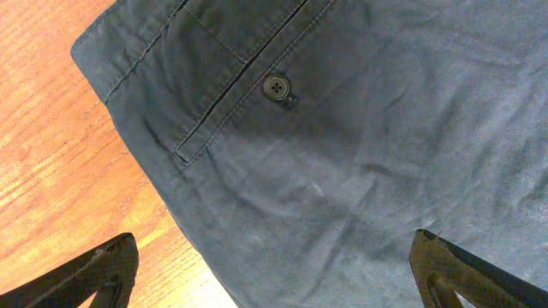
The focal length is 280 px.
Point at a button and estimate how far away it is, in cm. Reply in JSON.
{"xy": [276, 85], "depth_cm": 16.4}
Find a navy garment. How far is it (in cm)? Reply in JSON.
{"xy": [303, 183], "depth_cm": 16.6}
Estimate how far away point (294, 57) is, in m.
0.163
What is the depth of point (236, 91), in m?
0.167
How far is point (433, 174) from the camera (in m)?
0.156
